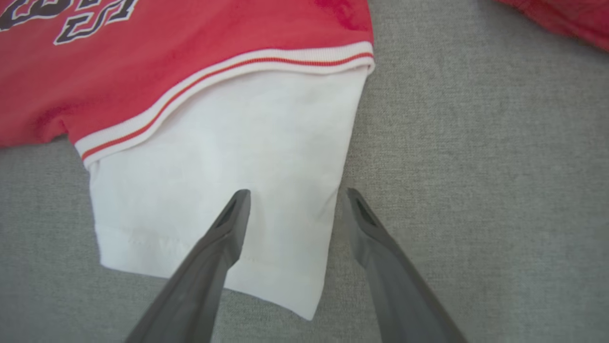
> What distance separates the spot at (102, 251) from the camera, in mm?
116mm.
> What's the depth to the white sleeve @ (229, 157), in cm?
11.2cm.
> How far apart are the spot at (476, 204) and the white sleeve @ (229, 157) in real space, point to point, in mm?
117mm.
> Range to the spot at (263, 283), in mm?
112mm.
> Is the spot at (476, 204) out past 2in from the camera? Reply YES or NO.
YES.
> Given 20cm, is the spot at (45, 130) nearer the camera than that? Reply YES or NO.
YES.
